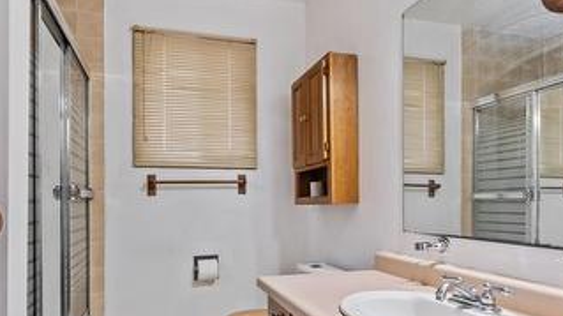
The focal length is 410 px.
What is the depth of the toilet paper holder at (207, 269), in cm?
255.5
